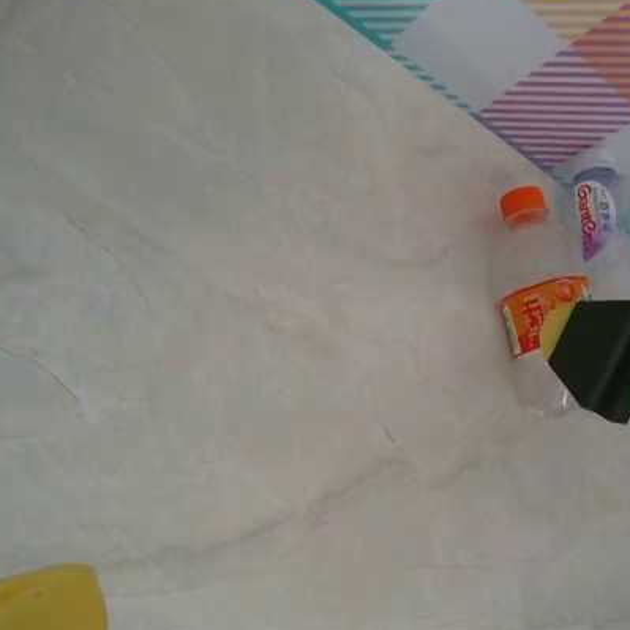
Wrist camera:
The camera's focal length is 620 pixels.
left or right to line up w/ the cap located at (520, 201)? right
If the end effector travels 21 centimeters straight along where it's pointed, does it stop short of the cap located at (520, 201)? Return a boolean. true
